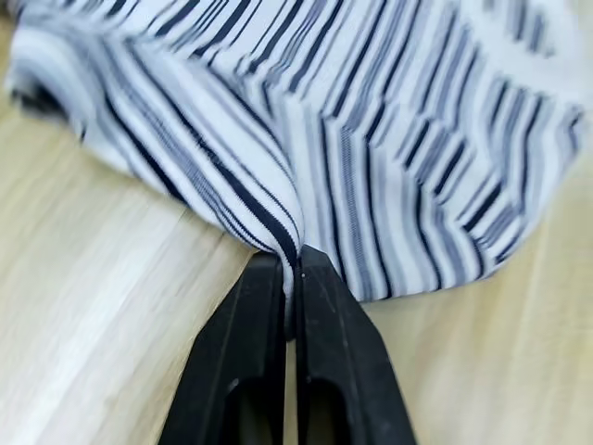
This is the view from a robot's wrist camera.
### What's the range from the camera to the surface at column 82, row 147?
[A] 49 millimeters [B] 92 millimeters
[B]

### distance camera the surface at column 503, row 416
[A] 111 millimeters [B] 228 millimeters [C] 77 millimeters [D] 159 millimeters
[A]

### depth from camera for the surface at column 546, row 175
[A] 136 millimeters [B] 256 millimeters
[A]

